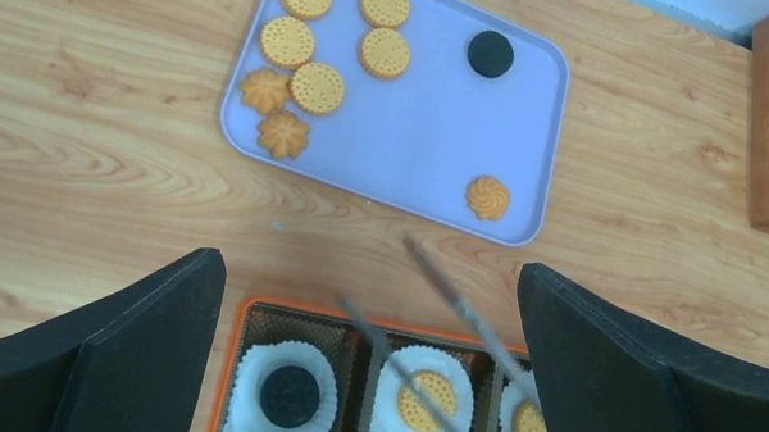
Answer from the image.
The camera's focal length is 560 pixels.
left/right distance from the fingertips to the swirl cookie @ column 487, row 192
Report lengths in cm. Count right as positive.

10

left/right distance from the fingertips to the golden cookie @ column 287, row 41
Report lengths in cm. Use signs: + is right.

-8

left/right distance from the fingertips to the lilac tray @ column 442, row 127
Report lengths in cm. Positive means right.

6

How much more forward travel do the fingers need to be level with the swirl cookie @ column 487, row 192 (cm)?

25

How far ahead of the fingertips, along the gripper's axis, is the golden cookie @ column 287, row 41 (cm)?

33

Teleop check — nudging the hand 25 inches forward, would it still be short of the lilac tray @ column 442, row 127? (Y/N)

N

